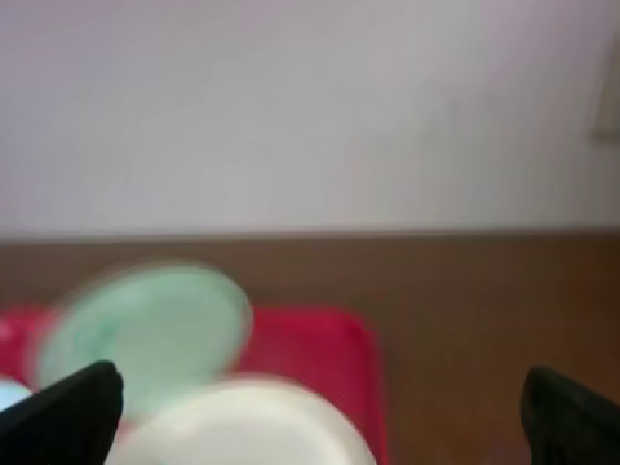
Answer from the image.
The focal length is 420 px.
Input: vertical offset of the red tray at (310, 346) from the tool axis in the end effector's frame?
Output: down: 19.4 cm
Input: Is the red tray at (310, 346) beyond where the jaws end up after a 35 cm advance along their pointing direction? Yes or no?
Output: no
